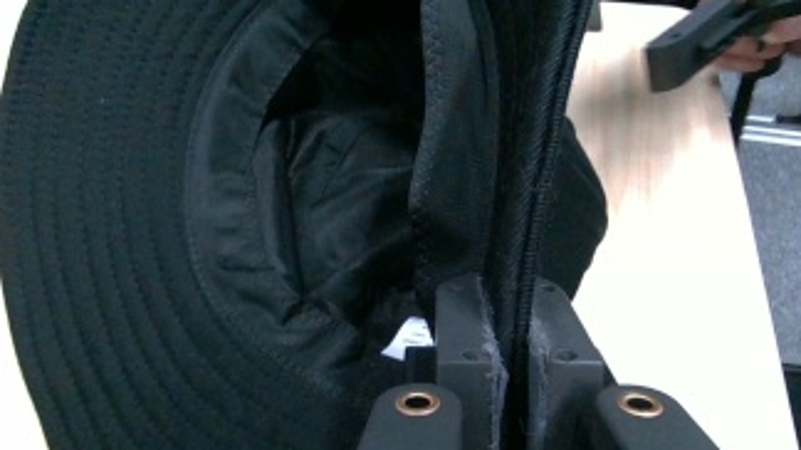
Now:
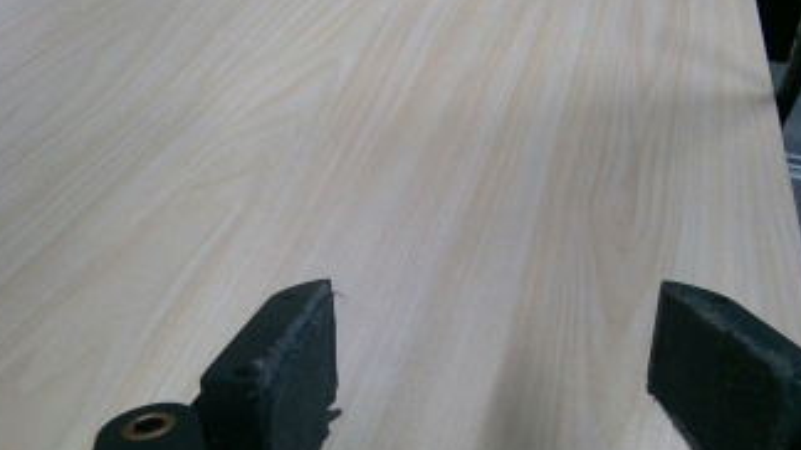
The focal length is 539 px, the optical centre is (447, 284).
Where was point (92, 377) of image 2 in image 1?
out of view
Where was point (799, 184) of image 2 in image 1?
[751, 145]
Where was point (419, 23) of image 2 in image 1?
hidden
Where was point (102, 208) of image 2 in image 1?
hidden
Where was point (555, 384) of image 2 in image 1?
out of view
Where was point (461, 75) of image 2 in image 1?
hidden
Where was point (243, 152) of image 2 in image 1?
hidden
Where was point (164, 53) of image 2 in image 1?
hidden
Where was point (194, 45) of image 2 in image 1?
hidden
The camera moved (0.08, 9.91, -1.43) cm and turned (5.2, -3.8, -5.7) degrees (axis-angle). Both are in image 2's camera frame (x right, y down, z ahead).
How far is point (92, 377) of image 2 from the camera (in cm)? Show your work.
In image 1: out of view, so can't triangulate
Depth ~ 17.4 cm
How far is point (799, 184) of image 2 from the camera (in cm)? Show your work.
In image 1: (751, 145)
Lens distortion: small
With the camera's turn undone = (751, 145) rotated by (-5.2, 3.8, 5.7) degrees = (805, 225)
Shift in y = 225 - 184 = 41 px
Pixels from centre = 225 - 284 = -59 px
Depth = (focal length * move down - pixels from centre * move ahead) / shift = (539 * 9.91 - (-59) * (-1.43)) / 41 = (5341.49 - 84.37) / 41 = 5257.12 / 41 = 128.2 cm
